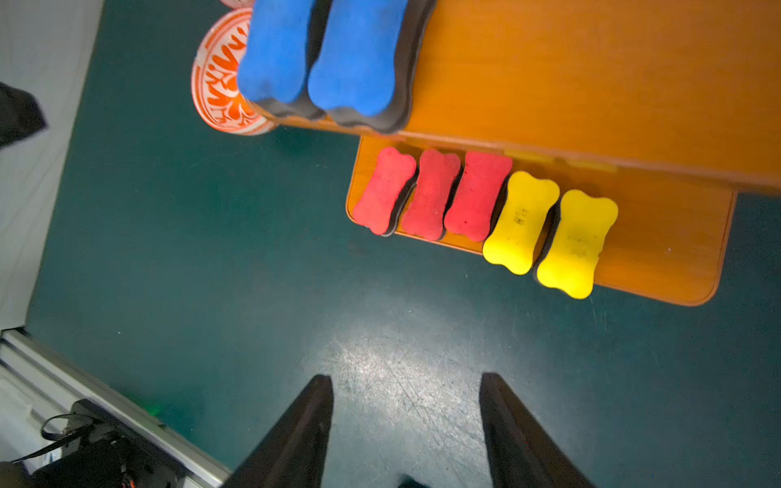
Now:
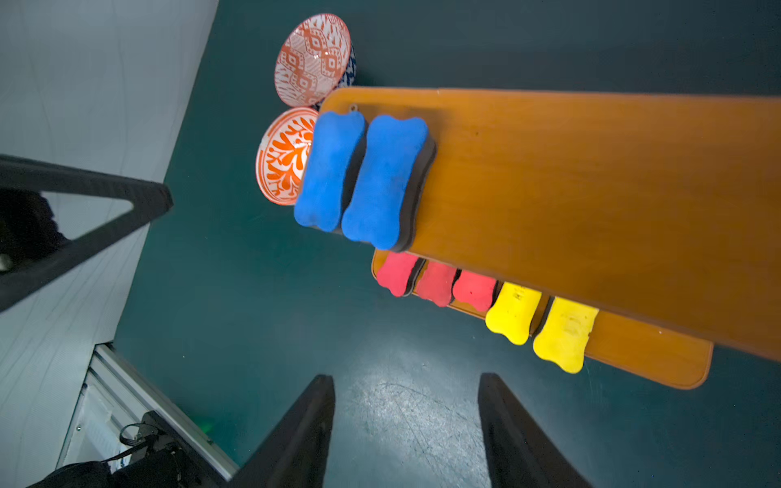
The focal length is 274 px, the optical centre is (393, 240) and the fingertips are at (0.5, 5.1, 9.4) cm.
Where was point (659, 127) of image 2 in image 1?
out of view
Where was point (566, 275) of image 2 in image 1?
[624, 134]
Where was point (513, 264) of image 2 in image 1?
[549, 129]
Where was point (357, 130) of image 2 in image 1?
out of view
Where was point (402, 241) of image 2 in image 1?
[397, 107]
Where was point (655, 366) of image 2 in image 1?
[664, 286]
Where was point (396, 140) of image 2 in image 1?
out of view
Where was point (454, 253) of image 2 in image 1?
[467, 126]
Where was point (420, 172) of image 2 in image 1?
[418, 12]
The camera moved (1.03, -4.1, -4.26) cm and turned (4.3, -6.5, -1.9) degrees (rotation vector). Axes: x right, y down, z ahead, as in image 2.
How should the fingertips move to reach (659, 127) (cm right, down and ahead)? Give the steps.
In image 1: out of view, so can't triangulate
Depth by eye ≈ 12.9 cm
Right of the camera ≈ 12.6 cm
Down from the camera ≈ -5.0 cm
Offset = (right, down, depth) − fingertips = (12.6, -5.0, 12.9) − (0.5, 5.1, 9.4) = (12.1, -10.1, 3.5) cm
Between the fingers? no
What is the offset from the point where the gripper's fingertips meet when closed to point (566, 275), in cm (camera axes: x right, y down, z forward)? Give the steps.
In image 1: (624, 134)
Lens distortion: small
With the camera's turn undone = (624, 134) rotated by (-4.3, 6.5, 1.9) degrees = (679, 155)
Parallax in y = 155 − 275 = -120 px
Pixels from centre = 155 − 240 = -85 px
Depth = (focal length × move down − pixels from centre × move ahead) / parallax = (274 × (-4.1) − (-85) × (-4.26)) / (-120) = (-1123.4 − 362.1) / (-120) = -1485.5 / (-120) = 12.4 cm
Right of the camera = (x − centre x) × depth / focal length = (566 − 393) × 12.4 / 274 = 7.8 cm
Down from the camera = (y − centre y) × depth / focal length = (275 − 240) × 12.4 / 274 = 1.6 cm
Offset = (right, down, depth) − fingertips = (7.8, 1.6, 12.4) − (0.5, 5.1, 9.4) = (7.3, -3.5, 3.0) cm
Between the fingers? no
